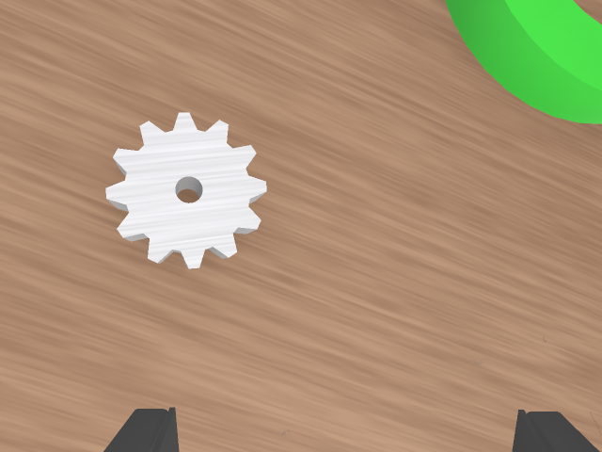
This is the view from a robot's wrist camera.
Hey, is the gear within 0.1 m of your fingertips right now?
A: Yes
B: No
A
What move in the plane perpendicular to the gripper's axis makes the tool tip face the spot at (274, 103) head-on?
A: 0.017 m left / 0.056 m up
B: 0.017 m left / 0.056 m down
A
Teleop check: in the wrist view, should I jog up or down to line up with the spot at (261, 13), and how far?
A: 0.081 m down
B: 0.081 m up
B
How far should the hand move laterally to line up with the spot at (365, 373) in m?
0.011 m right
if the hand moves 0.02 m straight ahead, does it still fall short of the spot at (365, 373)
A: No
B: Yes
B
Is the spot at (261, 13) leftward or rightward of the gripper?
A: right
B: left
B
